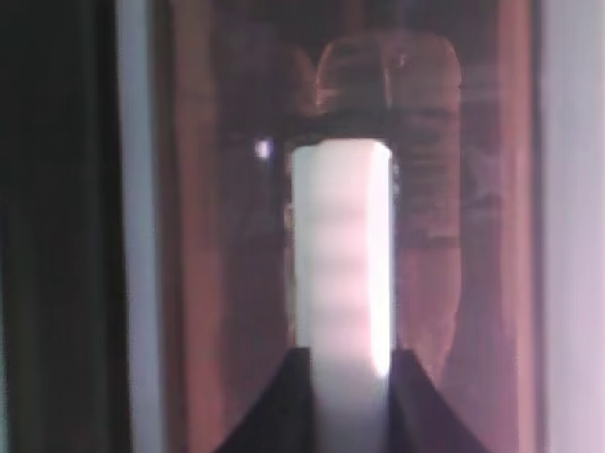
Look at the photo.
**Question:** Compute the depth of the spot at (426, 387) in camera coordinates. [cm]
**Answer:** ~9.9 cm.

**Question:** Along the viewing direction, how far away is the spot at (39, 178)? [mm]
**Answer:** ~147 mm.

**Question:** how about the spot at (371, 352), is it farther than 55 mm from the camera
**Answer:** Yes.

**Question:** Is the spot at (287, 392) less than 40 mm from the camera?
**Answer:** No.

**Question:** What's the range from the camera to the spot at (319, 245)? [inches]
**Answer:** ~4.1 in.

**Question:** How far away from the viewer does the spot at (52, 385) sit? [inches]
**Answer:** ~5.9 in.

